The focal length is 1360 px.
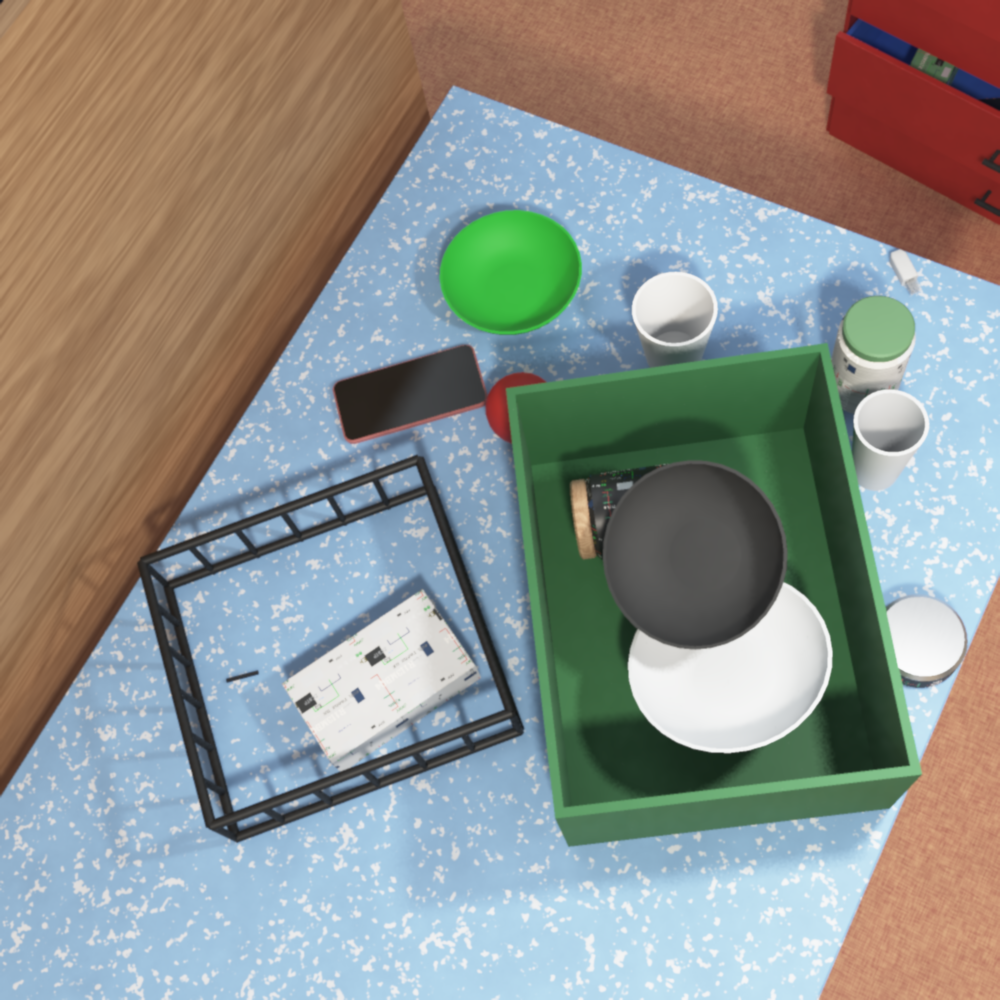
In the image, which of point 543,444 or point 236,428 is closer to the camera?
point 543,444

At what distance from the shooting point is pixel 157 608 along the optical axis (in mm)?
1321

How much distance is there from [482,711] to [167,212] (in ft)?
1.874

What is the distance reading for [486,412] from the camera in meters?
1.406

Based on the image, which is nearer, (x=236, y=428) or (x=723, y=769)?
(x=723, y=769)

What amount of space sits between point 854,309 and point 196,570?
713 mm

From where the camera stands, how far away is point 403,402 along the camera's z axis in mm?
1462

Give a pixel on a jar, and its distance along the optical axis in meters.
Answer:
(872, 349), 1.291 meters

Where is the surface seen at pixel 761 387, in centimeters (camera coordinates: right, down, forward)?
(25.2, -10.8, 130.8)

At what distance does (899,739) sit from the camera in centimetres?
113.2

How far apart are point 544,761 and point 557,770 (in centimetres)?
17.7

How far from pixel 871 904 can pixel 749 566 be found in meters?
1.056

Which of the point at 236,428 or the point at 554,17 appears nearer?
the point at 236,428

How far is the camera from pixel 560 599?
1365 millimetres

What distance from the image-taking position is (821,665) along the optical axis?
1206mm

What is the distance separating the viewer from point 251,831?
130.3cm

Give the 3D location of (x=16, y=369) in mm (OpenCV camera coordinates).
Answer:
(-426, -115, 1197)

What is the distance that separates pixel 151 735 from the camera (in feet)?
4.472

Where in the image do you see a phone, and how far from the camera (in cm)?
(409, 394), 146.5 cm
